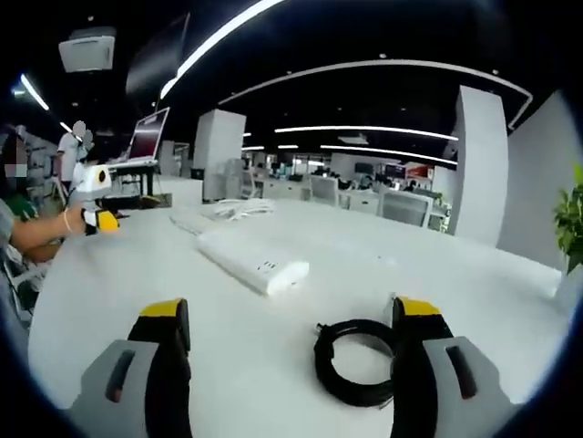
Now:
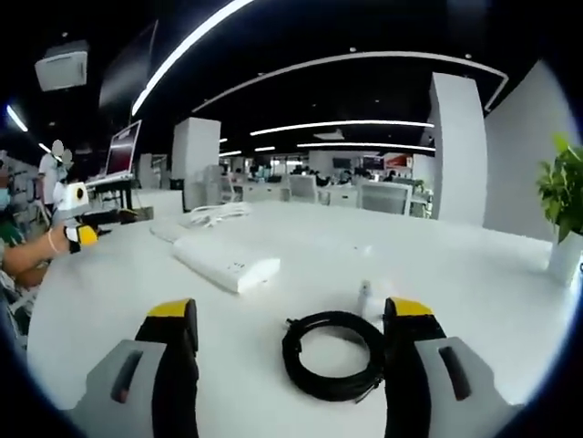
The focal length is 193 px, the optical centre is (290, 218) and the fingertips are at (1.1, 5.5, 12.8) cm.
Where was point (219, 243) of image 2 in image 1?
[244, 239]
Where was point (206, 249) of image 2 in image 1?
[232, 245]
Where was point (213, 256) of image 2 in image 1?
[240, 253]
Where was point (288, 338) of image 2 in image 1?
[319, 344]
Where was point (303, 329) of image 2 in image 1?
[334, 336]
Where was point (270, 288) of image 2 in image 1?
[299, 291]
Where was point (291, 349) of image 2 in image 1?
[323, 355]
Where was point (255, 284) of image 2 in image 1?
[285, 286]
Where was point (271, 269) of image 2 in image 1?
[299, 272]
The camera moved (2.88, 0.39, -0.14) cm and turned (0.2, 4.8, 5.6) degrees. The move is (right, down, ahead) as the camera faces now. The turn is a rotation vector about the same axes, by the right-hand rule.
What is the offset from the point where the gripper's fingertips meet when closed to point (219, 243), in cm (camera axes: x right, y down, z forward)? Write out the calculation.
Same point in image 1: (244, 239)
Lens distortion: too large to triangulate
Depth by eye ≈ 33.4 cm
Right of the camera ≈ -13.0 cm
Down from the camera ≈ 4.6 cm
From the fingertips = (right, down, depth) - fingertips = (-13.0, 4.6, 33.4) - (1.1, 5.5, 12.8) = (-14.1, -0.9, 20.6) cm
Would closing now pinch that exact spot? no
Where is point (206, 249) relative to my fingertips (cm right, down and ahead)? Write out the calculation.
Same point in image 1: (232, 245)
Lens distortion: too large to triangulate
Depth by eye ≈ 30.7 cm
Right of the camera ≈ -14.4 cm
Down from the camera ≈ 5.4 cm
From the fingertips = (right, down, depth) - fingertips = (-14.4, 5.4, 30.7) - (1.1, 5.5, 12.8) = (-15.5, -0.1, 17.9) cm
Would closing now pinch that exact spot? no
